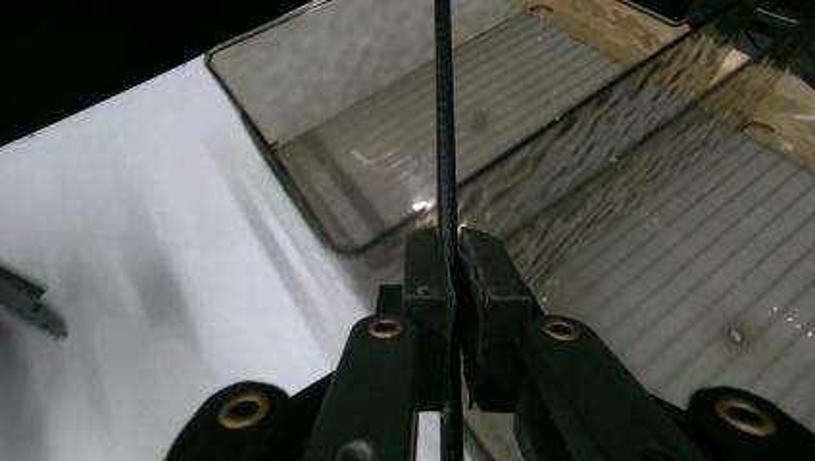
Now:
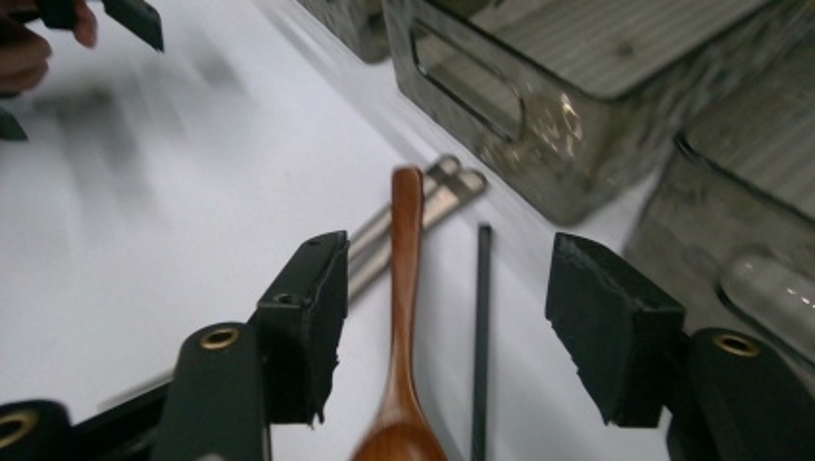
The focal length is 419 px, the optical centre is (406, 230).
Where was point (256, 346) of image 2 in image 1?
on the gripper
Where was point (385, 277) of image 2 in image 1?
out of view
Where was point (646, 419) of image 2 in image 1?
on the gripper
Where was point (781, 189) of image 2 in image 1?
out of view
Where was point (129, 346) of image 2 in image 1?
out of view
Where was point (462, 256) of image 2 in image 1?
out of view
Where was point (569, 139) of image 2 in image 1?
out of view
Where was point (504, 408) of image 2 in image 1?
out of view
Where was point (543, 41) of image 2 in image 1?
[615, 297]
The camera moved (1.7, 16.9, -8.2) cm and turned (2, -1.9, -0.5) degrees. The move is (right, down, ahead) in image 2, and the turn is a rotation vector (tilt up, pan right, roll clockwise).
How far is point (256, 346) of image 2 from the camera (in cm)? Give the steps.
Same point in image 1: it moves with the camera, so can't triangulate
Depth ≈ 6.5 cm
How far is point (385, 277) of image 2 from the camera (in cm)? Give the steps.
Same point in image 1: out of view, so can't triangulate
Depth ≈ 19.7 cm
